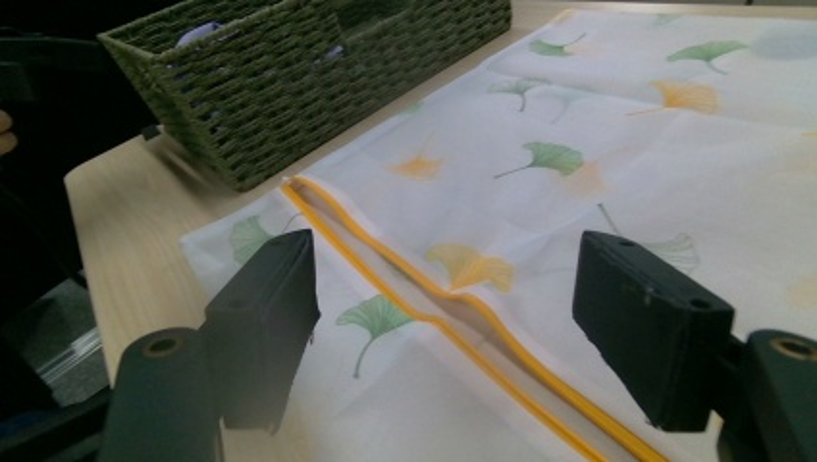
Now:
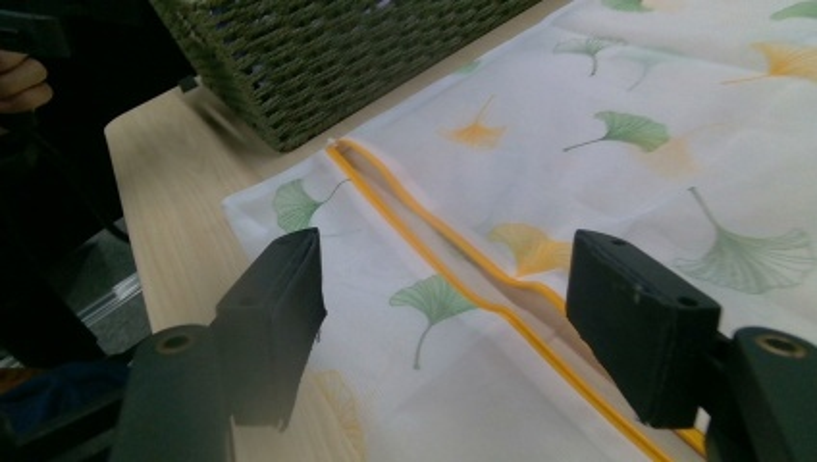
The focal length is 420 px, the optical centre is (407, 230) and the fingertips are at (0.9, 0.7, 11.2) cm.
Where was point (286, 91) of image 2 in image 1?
[241, 135]
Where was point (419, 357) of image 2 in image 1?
[359, 367]
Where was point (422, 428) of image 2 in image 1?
[361, 431]
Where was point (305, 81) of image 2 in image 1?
[260, 125]
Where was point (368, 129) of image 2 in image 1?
[321, 167]
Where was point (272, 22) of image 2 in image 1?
[227, 73]
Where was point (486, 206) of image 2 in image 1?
[425, 230]
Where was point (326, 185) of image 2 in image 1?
[280, 220]
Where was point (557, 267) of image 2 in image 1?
[486, 280]
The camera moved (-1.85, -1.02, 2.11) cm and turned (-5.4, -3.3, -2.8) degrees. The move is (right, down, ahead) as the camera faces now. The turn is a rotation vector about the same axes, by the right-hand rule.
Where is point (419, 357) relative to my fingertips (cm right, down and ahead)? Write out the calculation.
Match in image 1: (359, 367)
Lens distortion: small
With the camera's turn undone = (359, 367) rotated by (5.4, 3.3, 2.8) degrees = (379, 322)
Disparity in x = 379 - 419 = -40 px
Pixels from centre = 379 - 407 = -28 px
Depth = (focal length · move right - pixels from centre · move ahead) / disparity = (420 · (-1.85) - (-28) · 2.11) / (-40) = (-777 - (-59.08)) / (-40) = -717.92 / (-40) = 17.9 cm
Right of the camera = (x - centre x) · depth / focal length = (419 - 407) · 17.9 / 420 = 0.5 cm
Down from the camera = (y - centre y) · depth / focal length = (357 - 230) · 17.9 / 420 = 5.4 cm
Offset = (right, down, depth) - fingertips = (0.5, 5.4, 17.9) - (0.9, 0.7, 11.2) = (-0.4, 4.7, 6.7) cm
Between the fingers? no
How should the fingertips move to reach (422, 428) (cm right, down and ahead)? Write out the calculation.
Match in image 1: (361, 431)
Lens distortion: small
With the camera's turn undone = (361, 431) rotated by (5.4, 3.3, 2.8) degrees = (378, 382)
Disparity in y = 382 - 428 = -46 px
Pixels from centre = 382 - 230 = 152 px
Depth = (focal length · move down - pixels from centre · move ahead) / disparity = (420 · (-1.02) - 152 · 2.11) / (-46) = (-428.4 - 320.72) / (-46) = -749.12 / (-46) = 16.3 cm
Right of the camera = (x - centre x) · depth / focal length = (422 - 407) · 16.3 / 420 = 0.6 cm
Down from the camera = (y - centre y) · depth / focal length = (428 - 230) · 16.3 / 420 = 7.7 cm
Offset = (right, down, depth) - fingertips = (0.6, 7.7, 16.3) - (0.9, 0.7, 11.2) = (-0.3, 7.0, 5.1) cm
Between the fingers? no
